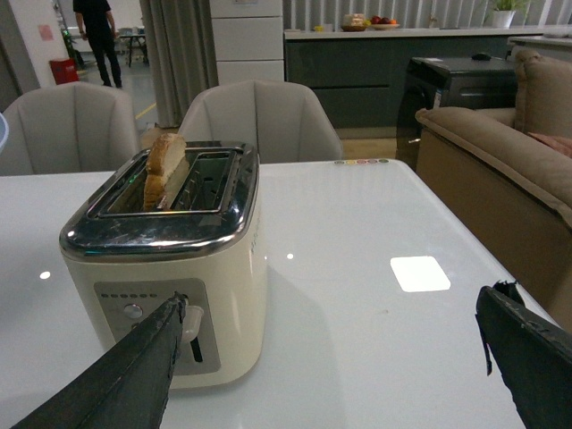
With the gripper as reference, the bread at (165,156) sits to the left.
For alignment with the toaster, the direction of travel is left.
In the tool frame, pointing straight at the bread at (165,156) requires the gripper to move down.
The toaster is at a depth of 26 centimeters.
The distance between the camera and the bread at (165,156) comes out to 34 centimeters.
